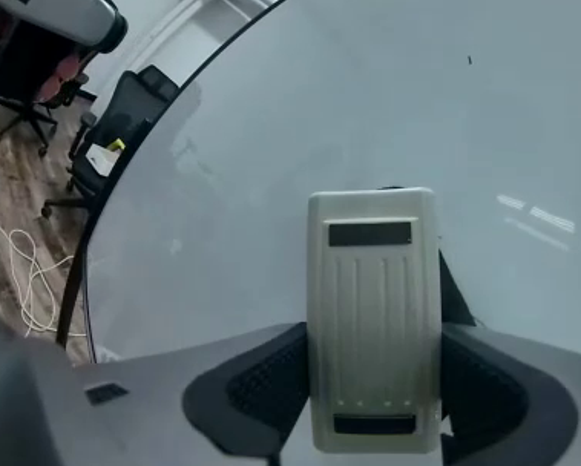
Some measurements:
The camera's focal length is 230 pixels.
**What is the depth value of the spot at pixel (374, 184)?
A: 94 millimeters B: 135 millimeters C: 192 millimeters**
B

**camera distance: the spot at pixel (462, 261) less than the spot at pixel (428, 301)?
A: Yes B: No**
B

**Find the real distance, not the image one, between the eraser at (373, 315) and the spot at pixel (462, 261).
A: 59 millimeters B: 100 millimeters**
A

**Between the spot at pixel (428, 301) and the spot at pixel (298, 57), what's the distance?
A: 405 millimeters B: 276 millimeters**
B

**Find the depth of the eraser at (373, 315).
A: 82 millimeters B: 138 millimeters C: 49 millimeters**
A

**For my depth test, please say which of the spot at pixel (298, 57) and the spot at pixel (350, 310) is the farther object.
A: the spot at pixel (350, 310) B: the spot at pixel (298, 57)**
B

